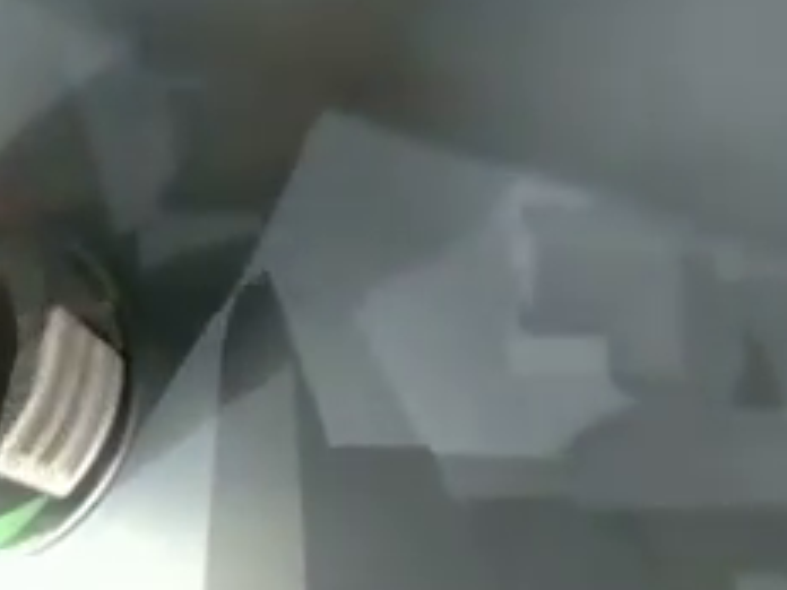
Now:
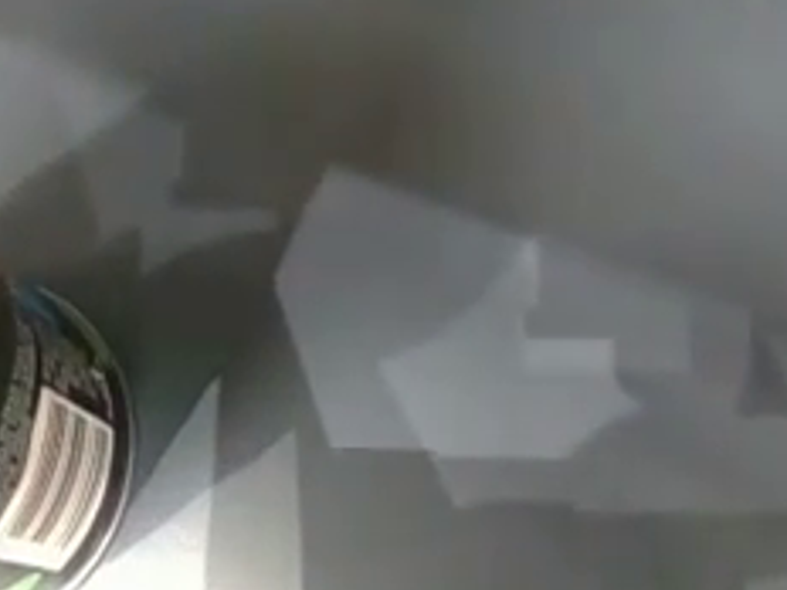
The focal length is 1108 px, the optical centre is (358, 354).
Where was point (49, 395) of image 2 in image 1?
[60, 313]
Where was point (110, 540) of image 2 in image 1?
[116, 470]
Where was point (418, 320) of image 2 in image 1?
[412, 256]
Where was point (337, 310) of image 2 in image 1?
[333, 248]
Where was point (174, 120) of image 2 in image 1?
[171, 69]
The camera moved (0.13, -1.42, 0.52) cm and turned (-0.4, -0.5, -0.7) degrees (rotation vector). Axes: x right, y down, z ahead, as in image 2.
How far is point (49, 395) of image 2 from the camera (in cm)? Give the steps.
Match in image 1: (60, 313)
Lens distortion: small
With the camera's turn undone = (60, 313) rotated by (0.4, 0.5, 0.7) degrees = (71, 302)
Shift in y = 302 − 395 = -93 px
Pixels from centre = 302 − 354 = -52 px
Depth = (focal length × move down − pixels from centre × move ahead) / shift = (1108 × (-1.42) − (-52) × 0.52) / (-93) = (-1573.36 − (-27.04)) / (-93) = -1546.32 / (-93) = 16.6 cm
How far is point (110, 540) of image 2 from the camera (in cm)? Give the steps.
Match in image 1: (116, 470)
Lens distortion: small
With the camera's turn undone = (116, 470) rotated by (0.4, 0.5, 0.7) degrees = (125, 459)
Shift in y = 459 − 540 = -81 px
Pixels from centre = 459 − 354 = 105 px
Depth = (focal length × move down − pixels from centre × move ahead) / shift = (1108 × (-1.42) − 105 × 0.52) / (-81) = (-1573.36 − 54.6) / (-81) = -1627.96 / (-81) = 20.1 cm
